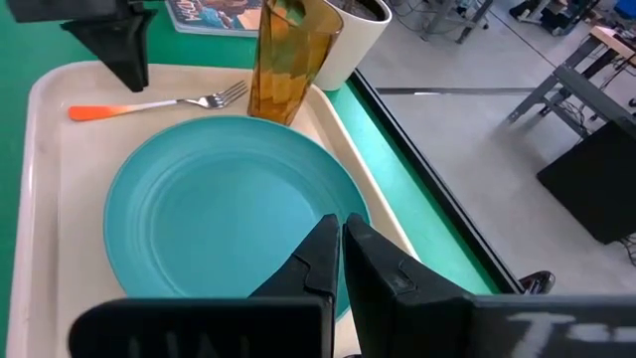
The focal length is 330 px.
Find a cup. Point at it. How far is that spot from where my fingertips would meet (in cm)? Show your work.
Where the fingertips would meet: pixel (347, 232), depth ≈ 10.9 cm
Cup: pixel (296, 44), depth ≈ 32.8 cm
Forward = object depth - fingertip depth = 32.8 - 10.9 = 21.9 cm
Right of the fingertips ≈ -3.0 cm
Down from the fingertips ≈ -15.3 cm
Distance = √(forward² + right² + down²) = √(21.9² + (-3.0)² + (-15.3)²) = 26.9 cm
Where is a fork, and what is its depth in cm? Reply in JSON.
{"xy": [220, 99], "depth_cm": 43.0}
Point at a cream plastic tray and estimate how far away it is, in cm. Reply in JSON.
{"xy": [76, 152], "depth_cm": 31.7}
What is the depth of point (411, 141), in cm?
50.0
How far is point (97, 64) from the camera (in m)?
0.368
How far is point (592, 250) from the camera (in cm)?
190.3
